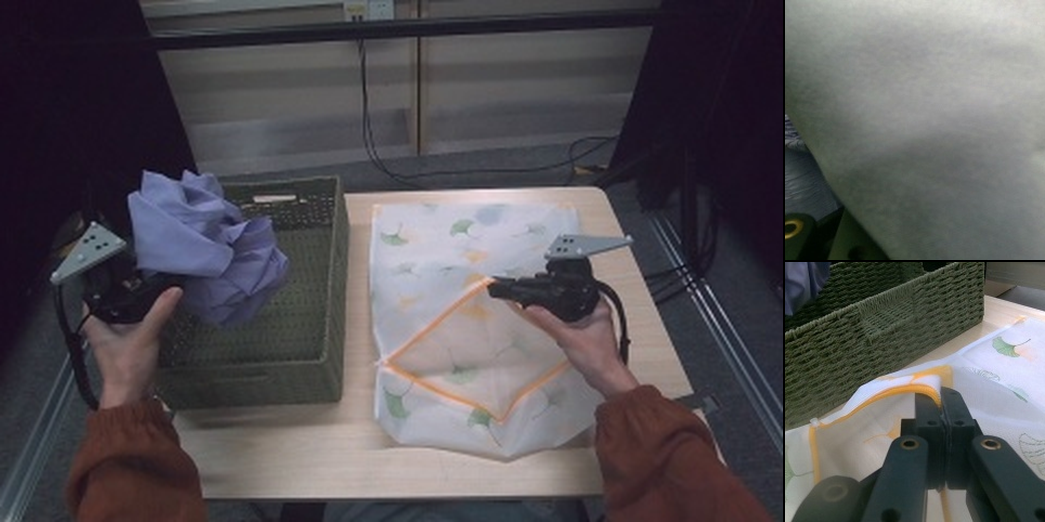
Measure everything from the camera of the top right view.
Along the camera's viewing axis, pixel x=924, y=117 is 4.8 cm out.
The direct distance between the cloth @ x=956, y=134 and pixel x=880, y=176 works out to 1.8 cm.
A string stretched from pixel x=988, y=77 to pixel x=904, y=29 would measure 2.0 cm.
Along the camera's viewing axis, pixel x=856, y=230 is 6.0 cm out.
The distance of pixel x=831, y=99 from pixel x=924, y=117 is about 2.0 cm.
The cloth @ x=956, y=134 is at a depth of 4.7 cm.
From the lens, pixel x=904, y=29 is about 5.0 cm away.
